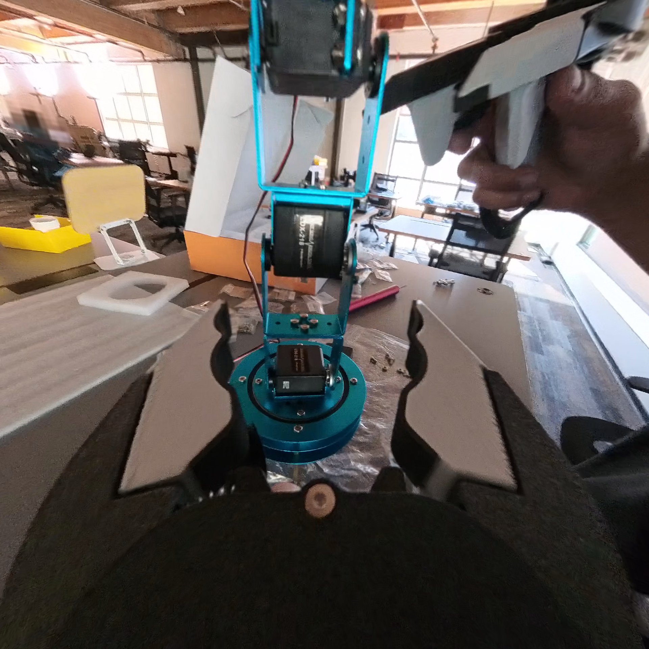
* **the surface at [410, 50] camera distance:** 482 centimetres.
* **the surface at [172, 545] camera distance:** 5 centimetres.
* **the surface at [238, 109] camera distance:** 40 centimetres.
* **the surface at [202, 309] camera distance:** 45 centimetres.
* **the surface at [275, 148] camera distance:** 66 centimetres.
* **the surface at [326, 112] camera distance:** 64 centimetres.
